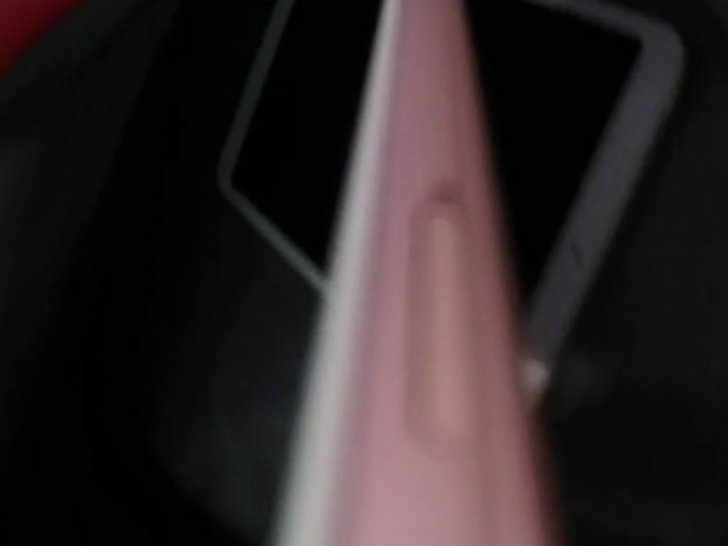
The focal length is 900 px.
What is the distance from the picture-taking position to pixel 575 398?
0.222m

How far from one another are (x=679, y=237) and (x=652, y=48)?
4.8 cm

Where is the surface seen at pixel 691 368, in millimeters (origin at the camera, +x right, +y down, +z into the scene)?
(75, 22, 199)

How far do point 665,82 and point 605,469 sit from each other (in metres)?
0.096

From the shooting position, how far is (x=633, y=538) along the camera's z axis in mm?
203

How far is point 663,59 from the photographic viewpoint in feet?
0.685

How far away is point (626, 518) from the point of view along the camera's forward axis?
20.6 centimetres

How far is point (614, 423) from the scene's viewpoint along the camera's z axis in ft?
0.701

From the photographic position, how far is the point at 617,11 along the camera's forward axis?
220 millimetres

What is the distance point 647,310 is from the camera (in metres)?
0.209

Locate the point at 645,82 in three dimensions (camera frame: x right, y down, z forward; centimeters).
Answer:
(6.9, -4.7, 21.1)

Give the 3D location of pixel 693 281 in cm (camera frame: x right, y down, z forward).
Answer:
(7.6, 0.2, 20.1)

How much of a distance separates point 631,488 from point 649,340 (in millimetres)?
36

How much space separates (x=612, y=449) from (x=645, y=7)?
0.363 feet

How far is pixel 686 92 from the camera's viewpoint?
0.672ft

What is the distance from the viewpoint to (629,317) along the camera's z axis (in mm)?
212
